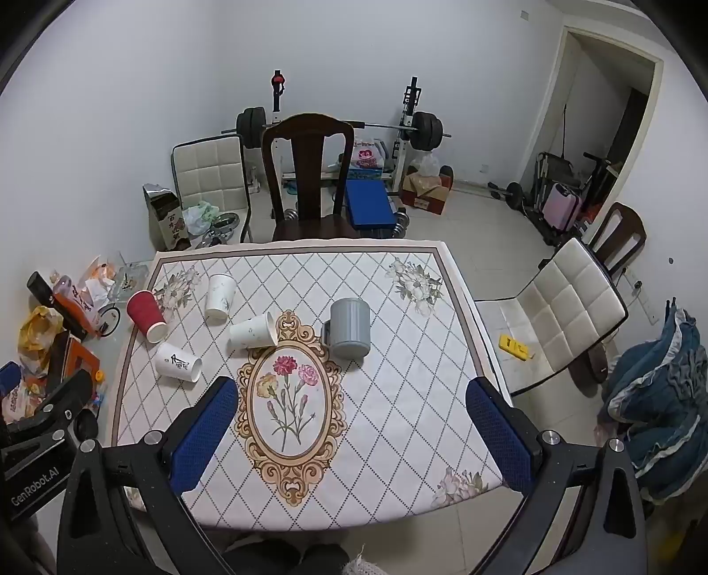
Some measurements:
Tell me the depth offset from the surface at (197, 381) to the surface at (524, 403).
A. 3124 mm
B. 696 mm
C. 1474 mm
D. 6619 mm
B.
Tell me the depth offset from the surface at (501, 428) to the surface at (437, 419).
A. 408 mm
B. 282 mm
C. 856 mm
D. 591 mm
A.
Tell me the depth offset from the surface at (134, 374) to the surface at (184, 229).
A. 1016 mm
B. 593 mm
B.
Checking: how far is the surface at (324, 399) from my camera right now?
A. 354 mm
B. 251 mm
C. 498 mm
C.
The surface at (197, 381) is how far from the surface at (437, 419)?
A. 245 mm
B. 498 mm
B.
So how far is the surface at (501, 428) from the surface at (134, 374)?
A. 692 mm
B. 410 mm
A.
